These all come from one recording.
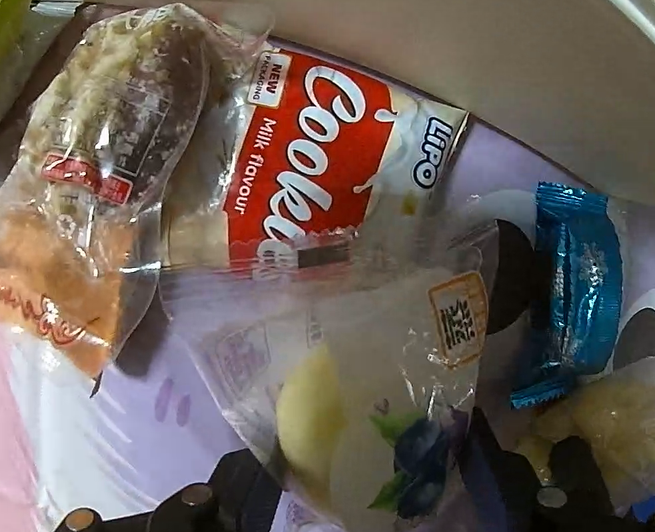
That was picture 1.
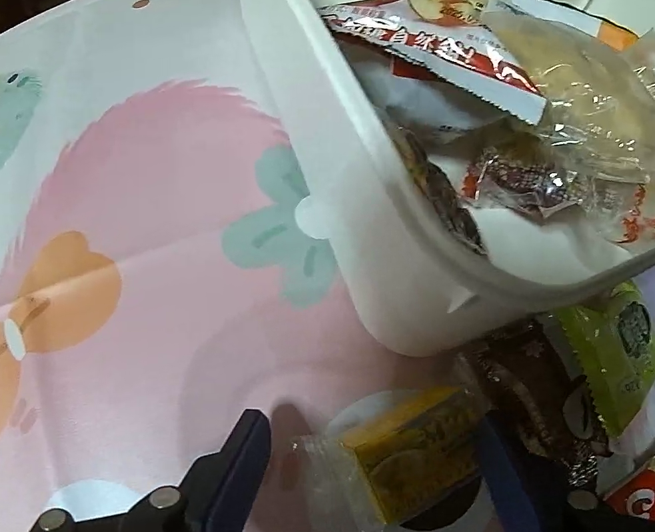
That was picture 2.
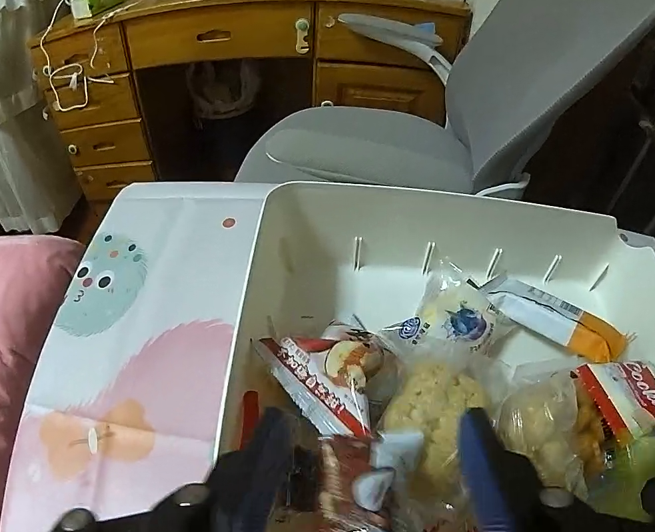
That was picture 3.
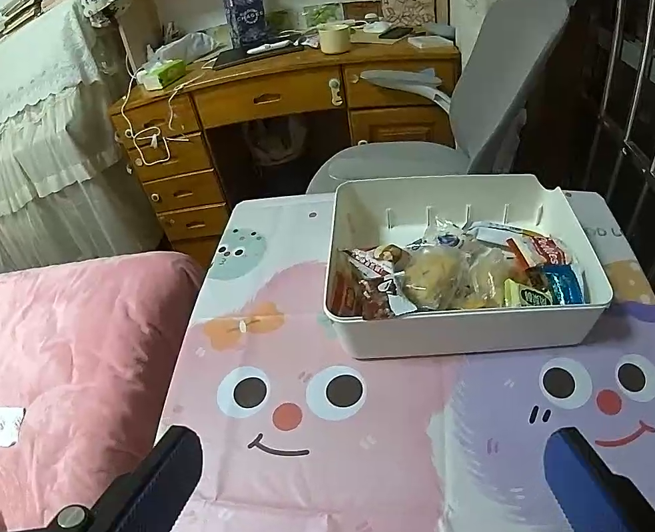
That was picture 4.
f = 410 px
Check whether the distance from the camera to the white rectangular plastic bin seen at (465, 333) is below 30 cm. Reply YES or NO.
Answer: NO
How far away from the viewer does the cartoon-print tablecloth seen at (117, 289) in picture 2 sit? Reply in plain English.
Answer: Its depth is about 14.3 cm.
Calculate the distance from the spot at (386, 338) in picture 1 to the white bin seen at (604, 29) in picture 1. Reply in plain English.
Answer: ~7.4 cm
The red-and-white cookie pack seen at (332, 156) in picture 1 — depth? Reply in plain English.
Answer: About 10.1 cm from the camera.
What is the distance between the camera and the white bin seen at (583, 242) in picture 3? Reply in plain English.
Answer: Roughly 30.7 cm from the viewpoint.
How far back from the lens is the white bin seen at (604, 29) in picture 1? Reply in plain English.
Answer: The white bin seen at (604, 29) in picture 1 sits about 3.7 cm away.
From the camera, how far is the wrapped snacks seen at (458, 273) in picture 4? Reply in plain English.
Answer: The camera is 45.6 cm from the wrapped snacks seen at (458, 273) in picture 4.
